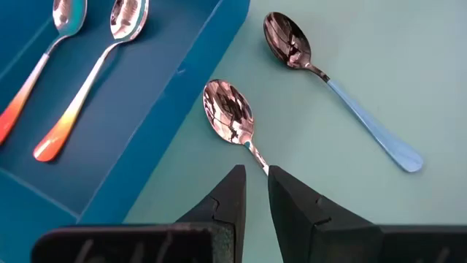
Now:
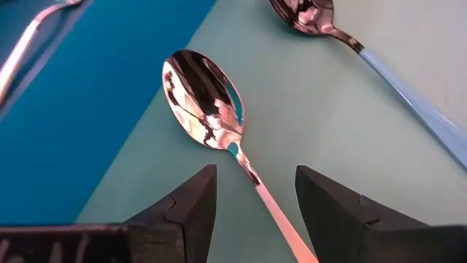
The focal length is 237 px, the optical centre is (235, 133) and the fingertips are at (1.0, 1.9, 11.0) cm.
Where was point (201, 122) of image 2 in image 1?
[229, 127]
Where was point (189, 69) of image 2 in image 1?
[221, 92]
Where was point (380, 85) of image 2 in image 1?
[340, 104]
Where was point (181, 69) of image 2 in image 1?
[216, 92]
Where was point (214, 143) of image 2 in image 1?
[237, 140]
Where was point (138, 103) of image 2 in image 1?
[183, 113]
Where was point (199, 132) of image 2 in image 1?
[228, 134]
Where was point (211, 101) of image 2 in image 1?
[234, 113]
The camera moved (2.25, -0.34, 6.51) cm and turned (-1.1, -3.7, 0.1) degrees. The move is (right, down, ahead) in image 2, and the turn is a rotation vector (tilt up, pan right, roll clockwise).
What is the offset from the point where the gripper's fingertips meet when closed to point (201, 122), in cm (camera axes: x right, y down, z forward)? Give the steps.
Match in image 1: (229, 127)
Lens distortion: small
Corrected for the turn = (229, 127) rotated by (1.1, 3.7, -0.1) degrees = (244, 122)
Disparity in x = 244 - 201 = 43 px
Pixels from centre = 244 - 235 = 9 px
Depth = (focal length * move right - pixels from centre * move ahead) / disparity = (237 * 2.25 - 9 * 6.51) / 43 = (533.25 - 58.59) / 43 = 474.66 / 43 = 11.0 cm
Right of the camera = (x - centre x) * depth / focal length = (201 - 235) * 11.0 / 237 = -1.6 cm
Down from the camera = (y - centre y) * depth / focal length = (122 - 133) * 11.0 / 237 = -0.5 cm
From the fingertips = (right, down, depth) - fingertips = (-1.6, -0.5, 11.0) - (1.0, 1.9, 11.0) = (-2.6, -2.4, 0.0) cm
If I closed now, would that point be between the fingertips? no
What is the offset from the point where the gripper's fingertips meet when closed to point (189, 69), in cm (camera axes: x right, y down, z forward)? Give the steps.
Match in image 1: (221, 92)
Lens distortion: small
Corrected for the turn = (221, 92) rotated by (1.1, 3.7, -0.1) degrees = (236, 87)
Disparity in x = 236 - 189 = 47 px
Pixels from centre = 236 - 235 = 1 px
Depth = (focal length * move right - pixels from centre * move ahead) / disparity = (237 * 2.25 - 1 * 6.51) / 47 = (533.25 - 6.51) / 47 = 526.74 / 47 = 11.2 cm
Right of the camera = (x - centre x) * depth / focal length = (189 - 235) * 11.2 / 237 = -2.2 cm
Down from the camera = (y - centre y) * depth / focal length = (69 - 133) * 11.2 / 237 = -3.0 cm
From the fingertips = (right, down, depth) - fingertips = (-2.2, -3.0, 11.2) - (1.0, 1.9, 11.0) = (-3.2, -4.9, 0.2) cm
If I closed now, would that point be between the fingertips? no
